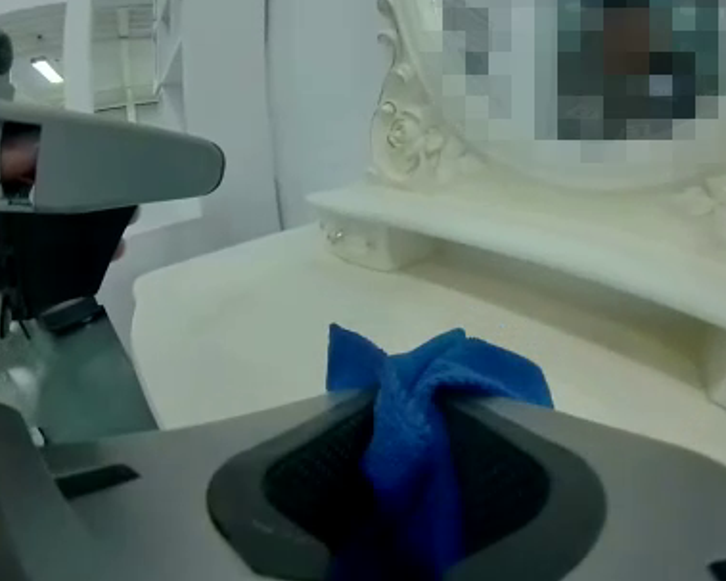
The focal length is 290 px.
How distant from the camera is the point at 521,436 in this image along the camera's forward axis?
2.66 inches

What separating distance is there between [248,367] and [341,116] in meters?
0.494

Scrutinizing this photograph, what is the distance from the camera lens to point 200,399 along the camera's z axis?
0.243 m

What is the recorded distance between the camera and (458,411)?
9.2 cm

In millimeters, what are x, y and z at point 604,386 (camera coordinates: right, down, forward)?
(199, 90, 193)

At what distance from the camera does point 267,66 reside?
66.5cm

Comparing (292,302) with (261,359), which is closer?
(261,359)

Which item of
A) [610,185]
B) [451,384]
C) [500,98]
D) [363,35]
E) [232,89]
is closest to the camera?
[451,384]

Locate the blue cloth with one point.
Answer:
(414,424)

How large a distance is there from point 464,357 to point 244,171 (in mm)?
832

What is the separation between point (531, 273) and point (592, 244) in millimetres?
102

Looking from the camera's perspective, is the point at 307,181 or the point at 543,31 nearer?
the point at 543,31

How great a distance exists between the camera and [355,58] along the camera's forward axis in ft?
1.399

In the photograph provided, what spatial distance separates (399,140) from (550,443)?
426 mm

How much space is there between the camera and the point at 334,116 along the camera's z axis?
0.542 metres

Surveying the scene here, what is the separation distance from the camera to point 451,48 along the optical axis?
29.8 centimetres

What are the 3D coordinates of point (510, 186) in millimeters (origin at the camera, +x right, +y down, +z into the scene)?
(181, -125, 310)

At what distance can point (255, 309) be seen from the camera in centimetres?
35.3
